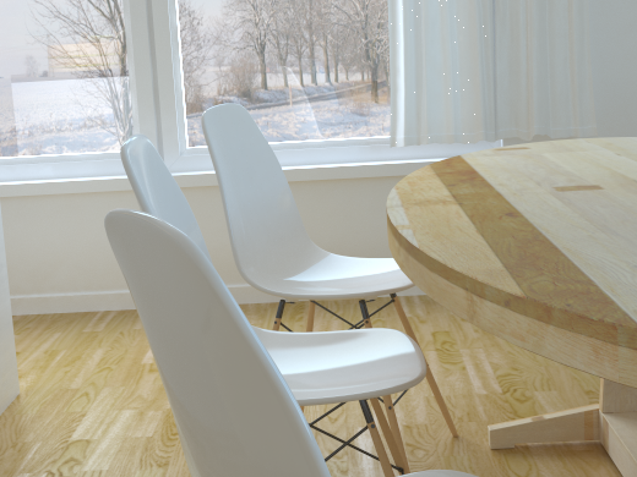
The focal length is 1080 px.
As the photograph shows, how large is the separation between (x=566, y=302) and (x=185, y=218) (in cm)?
95

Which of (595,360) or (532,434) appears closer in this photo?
(595,360)

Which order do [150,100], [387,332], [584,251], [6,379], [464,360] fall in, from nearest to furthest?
[584,251]
[387,332]
[6,379]
[464,360]
[150,100]

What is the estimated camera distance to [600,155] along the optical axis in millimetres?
2639

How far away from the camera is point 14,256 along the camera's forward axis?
4384 millimetres

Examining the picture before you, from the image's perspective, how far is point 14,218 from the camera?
4.35m

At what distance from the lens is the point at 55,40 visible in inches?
170

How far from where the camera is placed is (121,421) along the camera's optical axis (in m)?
3.10

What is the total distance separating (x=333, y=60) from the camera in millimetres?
4312

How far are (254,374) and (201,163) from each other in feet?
11.4

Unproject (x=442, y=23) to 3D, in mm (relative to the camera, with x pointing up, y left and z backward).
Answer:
(813, -470, -4085)

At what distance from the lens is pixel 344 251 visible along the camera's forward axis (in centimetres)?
436

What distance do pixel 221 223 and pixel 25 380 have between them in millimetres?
1121

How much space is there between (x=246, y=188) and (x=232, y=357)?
1.80 meters

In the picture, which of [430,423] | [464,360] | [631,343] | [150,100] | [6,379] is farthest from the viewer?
[150,100]

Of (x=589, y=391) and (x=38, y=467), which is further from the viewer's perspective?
(x=589, y=391)

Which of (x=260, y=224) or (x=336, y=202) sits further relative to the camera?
(x=336, y=202)

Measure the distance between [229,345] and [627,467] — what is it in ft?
5.82

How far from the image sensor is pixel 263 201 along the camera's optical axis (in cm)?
278

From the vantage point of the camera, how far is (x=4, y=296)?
330cm

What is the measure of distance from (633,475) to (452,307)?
44.0 inches

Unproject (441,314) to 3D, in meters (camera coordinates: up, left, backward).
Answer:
(-0.29, -0.46, -4.06)

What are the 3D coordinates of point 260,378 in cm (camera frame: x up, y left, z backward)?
(-12, 5, -92)
